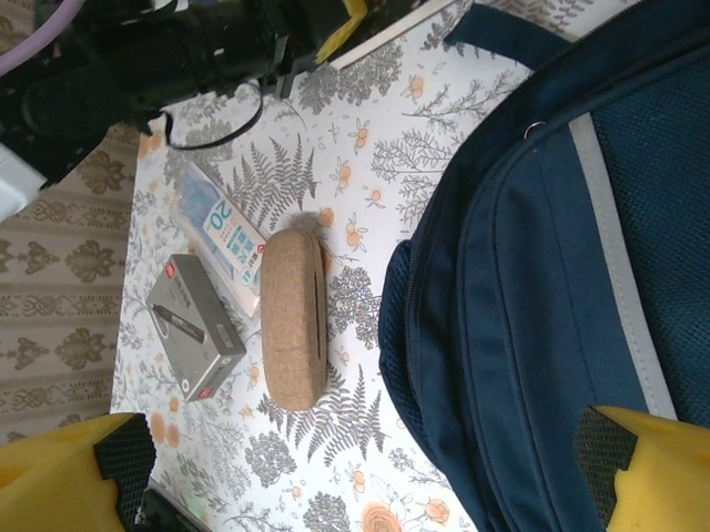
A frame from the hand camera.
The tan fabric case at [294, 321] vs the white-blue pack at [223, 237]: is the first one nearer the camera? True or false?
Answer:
true
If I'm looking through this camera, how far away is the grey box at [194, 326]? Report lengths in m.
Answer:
0.462 m
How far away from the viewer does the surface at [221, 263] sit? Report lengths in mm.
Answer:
488 mm
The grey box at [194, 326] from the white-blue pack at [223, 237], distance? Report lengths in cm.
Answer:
10.2 cm
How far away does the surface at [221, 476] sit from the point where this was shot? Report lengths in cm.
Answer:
47.5 cm
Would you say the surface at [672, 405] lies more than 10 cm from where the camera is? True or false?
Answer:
true
